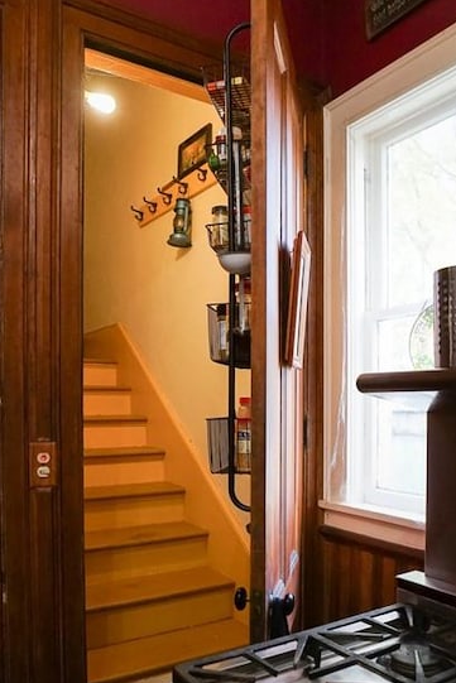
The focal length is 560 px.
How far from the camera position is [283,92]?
4.97 feet

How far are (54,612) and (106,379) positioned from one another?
93.5 inches

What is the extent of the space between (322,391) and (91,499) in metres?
1.34

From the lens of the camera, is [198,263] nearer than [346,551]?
No

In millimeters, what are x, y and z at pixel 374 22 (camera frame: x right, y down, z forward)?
(460, -983, 1858)

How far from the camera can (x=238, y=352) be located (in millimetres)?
1602

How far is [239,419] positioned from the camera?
1778mm

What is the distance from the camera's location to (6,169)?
155cm

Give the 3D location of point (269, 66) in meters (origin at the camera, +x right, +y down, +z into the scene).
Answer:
(0.09, -0.58, 1.26)

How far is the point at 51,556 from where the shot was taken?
58.2 inches

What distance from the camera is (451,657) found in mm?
890

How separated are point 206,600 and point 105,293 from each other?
2557 mm

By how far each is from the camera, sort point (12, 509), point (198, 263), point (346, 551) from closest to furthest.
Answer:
point (12, 509) < point (346, 551) < point (198, 263)

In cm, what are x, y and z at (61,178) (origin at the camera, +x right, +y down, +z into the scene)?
(-45, -43, 160)

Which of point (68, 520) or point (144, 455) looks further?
point (144, 455)

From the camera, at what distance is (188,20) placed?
185cm

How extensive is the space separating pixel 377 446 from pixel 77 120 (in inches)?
52.6

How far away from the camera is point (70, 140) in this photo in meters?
1.62

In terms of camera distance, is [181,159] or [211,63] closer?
[211,63]

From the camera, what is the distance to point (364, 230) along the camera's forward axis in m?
1.92

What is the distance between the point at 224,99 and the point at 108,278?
264 cm

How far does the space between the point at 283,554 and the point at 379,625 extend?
0.36m

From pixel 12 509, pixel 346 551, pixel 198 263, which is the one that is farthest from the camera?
pixel 198 263
